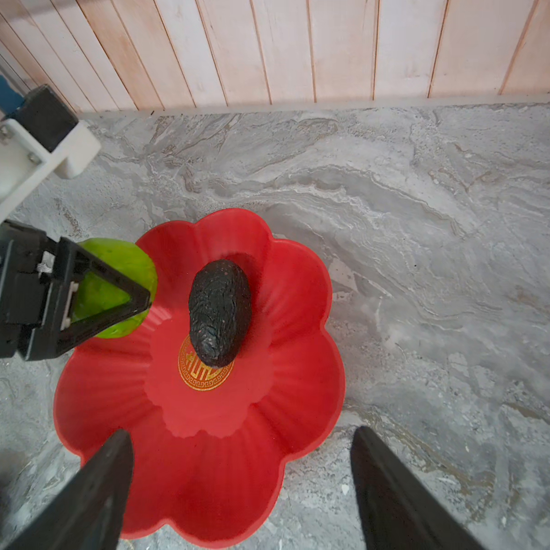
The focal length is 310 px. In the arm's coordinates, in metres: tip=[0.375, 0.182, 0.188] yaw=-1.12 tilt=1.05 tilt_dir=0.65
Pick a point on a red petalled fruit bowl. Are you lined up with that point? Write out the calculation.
Red petalled fruit bowl: pixel (218, 428)
Spot straight below the gripper: (298, 458)
Error right in the picture ≈ -0.074 m
Error up in the picture ≈ 0.024 m
Picture right, in the arm's axes = (cos(yaw), sin(yaw)) = (cos(-1.12), sin(-1.12)) = (0.436, -0.900)
Picture up, in the arm's axes = (-sin(yaw), cos(yaw)) = (0.900, 0.436)
Move = error right * picture right + error up * picture up = -0.074 * (0.436, -0.900) + 0.024 * (0.900, 0.436) = (-0.011, 0.077) m
Goal = tip + move = (0.375, 0.182) + (-0.011, 0.077) = (0.364, 0.259) m
Distance to move = sqrt((-0.011)^2 + 0.077^2) = 0.078 m
Lined up (within 0.02 m)? 0.078 >= 0.02, so no
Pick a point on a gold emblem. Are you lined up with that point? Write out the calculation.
Gold emblem: pixel (202, 379)
Spot straight below the gripper: (298, 458)
Error right in the picture ≈ -0.091 m
Error up in the picture ≈ 0.063 m
Picture right, in the arm's axes = (cos(yaw), sin(yaw)) = (cos(-1.12), sin(-1.12)) = (0.436, -0.900)
Picture up, in the arm's axes = (-sin(yaw), cos(yaw)) = (0.900, 0.436)
Move = error right * picture right + error up * picture up = -0.091 * (0.436, -0.900) + 0.063 * (0.900, 0.436) = (0.017, 0.109) m
Goal = tip + move = (0.375, 0.182) + (0.017, 0.109) = (0.392, 0.291) m
Distance to move = sqrt(0.017^2 + 0.109^2) = 0.110 m
Lined up (within 0.02 m)? 0.110 >= 0.02, so no
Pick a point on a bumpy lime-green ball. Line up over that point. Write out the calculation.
Bumpy lime-green ball: pixel (99, 296)
Spot straight below the gripper: (298, 458)
Error right in the picture ≈ -0.120 m
Error up in the picture ≈ 0.094 m
Picture right, in the arm's axes = (cos(yaw), sin(yaw)) = (cos(-1.12), sin(-1.12)) = (0.436, -0.900)
Picture up, in the arm's axes = (-sin(yaw), cos(yaw)) = (0.900, 0.436)
Move = error right * picture right + error up * picture up = -0.120 * (0.436, -0.900) + 0.094 * (0.900, 0.436) = (0.032, 0.149) m
Goal = tip + move = (0.375, 0.182) + (0.032, 0.149) = (0.407, 0.331) m
Distance to move = sqrt(0.032^2 + 0.149^2) = 0.152 m
Lined up before the move (within 0.02 m)? 0.152 >= 0.02, so no
